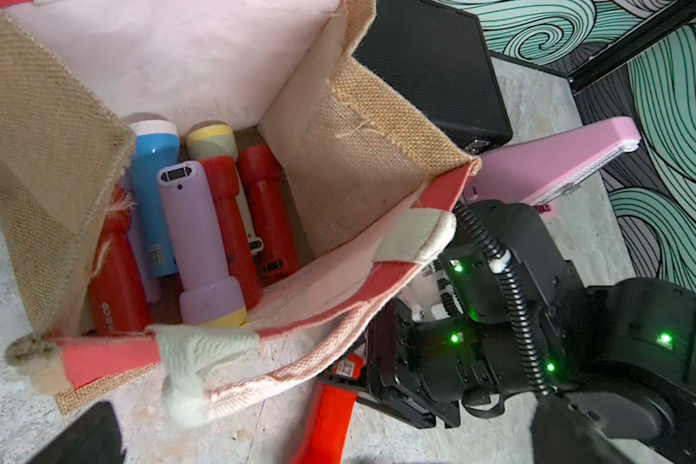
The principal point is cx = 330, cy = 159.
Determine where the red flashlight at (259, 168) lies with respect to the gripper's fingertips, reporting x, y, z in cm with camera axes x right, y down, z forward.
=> (-6.3, -5.3, 31.2)
